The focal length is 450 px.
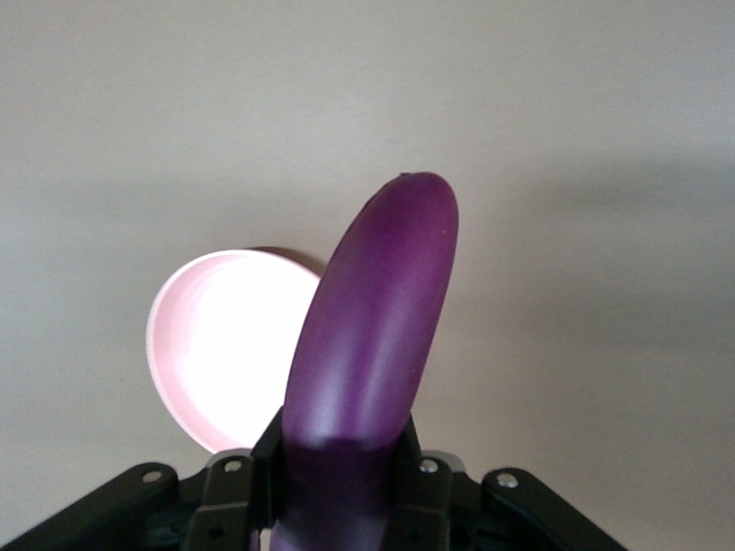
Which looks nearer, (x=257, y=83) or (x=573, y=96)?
(x=573, y=96)

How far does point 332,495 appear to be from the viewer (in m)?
0.118

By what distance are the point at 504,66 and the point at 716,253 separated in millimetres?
182

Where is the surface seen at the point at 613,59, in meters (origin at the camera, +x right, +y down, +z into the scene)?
(0.148, -0.135, 0.269)

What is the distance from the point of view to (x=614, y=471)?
0.340 meters

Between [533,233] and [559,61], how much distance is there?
0.109m

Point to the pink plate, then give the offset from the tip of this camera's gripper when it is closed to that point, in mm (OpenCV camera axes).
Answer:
(218, 350), offset (-122, -1, 222)

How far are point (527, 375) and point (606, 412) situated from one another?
2.49 inches

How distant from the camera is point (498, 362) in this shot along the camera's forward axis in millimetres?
338

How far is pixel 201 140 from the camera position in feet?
1.131

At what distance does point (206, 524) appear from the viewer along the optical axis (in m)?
0.087

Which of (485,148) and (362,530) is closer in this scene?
(362,530)

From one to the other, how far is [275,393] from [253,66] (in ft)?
0.857

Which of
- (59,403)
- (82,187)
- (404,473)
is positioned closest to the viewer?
(404,473)

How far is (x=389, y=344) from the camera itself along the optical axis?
0.114 metres

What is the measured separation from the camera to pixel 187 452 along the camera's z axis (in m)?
0.437

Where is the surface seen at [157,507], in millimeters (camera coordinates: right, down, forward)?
(-50, 54, 104)

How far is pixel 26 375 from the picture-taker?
45.9 centimetres
